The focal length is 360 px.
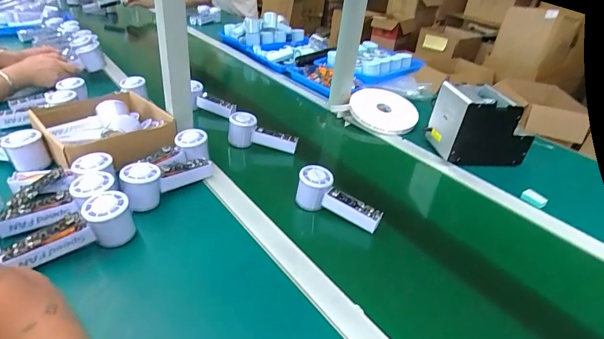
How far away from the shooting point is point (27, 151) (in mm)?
607

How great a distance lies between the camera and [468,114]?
74.0cm

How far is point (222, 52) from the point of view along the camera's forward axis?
5.235ft

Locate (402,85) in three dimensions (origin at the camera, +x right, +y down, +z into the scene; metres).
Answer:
(0.328, -0.274, 1.172)

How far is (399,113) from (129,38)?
5.147ft

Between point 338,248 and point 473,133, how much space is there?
15.92 inches

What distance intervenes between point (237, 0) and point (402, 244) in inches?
79.84

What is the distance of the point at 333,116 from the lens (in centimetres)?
98.2

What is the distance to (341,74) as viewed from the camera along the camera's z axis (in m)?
1.00

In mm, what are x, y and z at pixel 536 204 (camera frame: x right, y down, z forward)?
(466, 70, 710)

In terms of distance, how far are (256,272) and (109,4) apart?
2025 millimetres

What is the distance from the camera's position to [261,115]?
4.014 ft

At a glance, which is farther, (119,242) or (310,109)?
(310,109)

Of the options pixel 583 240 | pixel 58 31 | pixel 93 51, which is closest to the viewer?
pixel 583 240

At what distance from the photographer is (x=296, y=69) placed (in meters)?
1.19

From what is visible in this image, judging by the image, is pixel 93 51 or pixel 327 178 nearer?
pixel 327 178

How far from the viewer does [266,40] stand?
1.57m

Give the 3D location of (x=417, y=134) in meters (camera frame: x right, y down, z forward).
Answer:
(0.295, -0.090, 0.912)

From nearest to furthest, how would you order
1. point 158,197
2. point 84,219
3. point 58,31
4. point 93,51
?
point 84,219 → point 158,197 → point 93,51 → point 58,31

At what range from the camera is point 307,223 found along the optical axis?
0.64 meters

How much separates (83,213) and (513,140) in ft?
2.71

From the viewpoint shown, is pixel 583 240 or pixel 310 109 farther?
pixel 310 109

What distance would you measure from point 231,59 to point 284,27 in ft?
0.88
